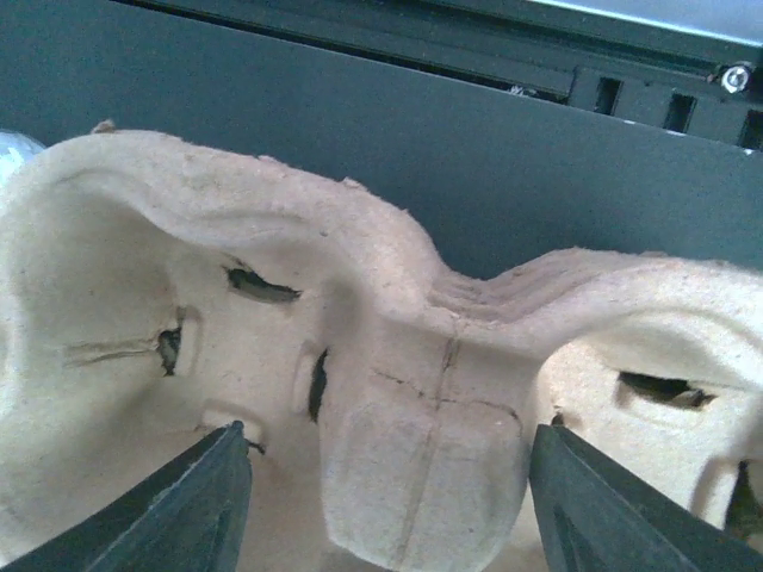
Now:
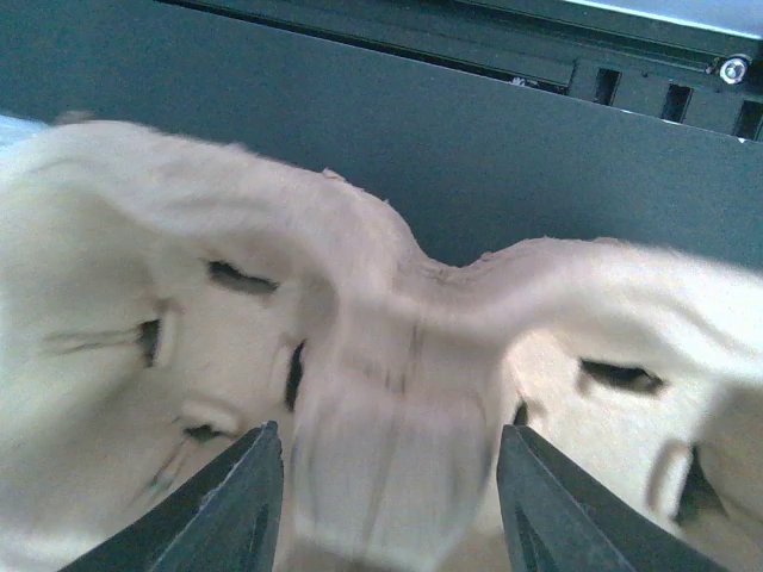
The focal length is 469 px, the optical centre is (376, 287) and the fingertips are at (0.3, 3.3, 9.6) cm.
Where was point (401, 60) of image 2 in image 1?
[398, 69]
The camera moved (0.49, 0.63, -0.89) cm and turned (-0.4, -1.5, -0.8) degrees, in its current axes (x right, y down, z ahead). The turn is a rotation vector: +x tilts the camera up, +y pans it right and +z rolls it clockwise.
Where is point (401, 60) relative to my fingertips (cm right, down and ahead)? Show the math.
Match in image 1: (398, 69)
Lens distortion: small, but the point shifts too little to triangulate reliably
Depth ≈ 19.4 cm
Right of the camera = (x - centre x) * depth / focal length = (401 - 376) * 19.4 / 469 = 1.0 cm
Down from the camera = (y - centre y) * depth / focal length = (60 - 287) * 19.4 / 469 = -9.4 cm
From the fingertips = (right, down, depth) - fingertips = (1.0, -9.4, 19.4) - (0.3, 3.3, 9.6) = (0.7, -12.7, 9.8) cm
Between the fingers? no
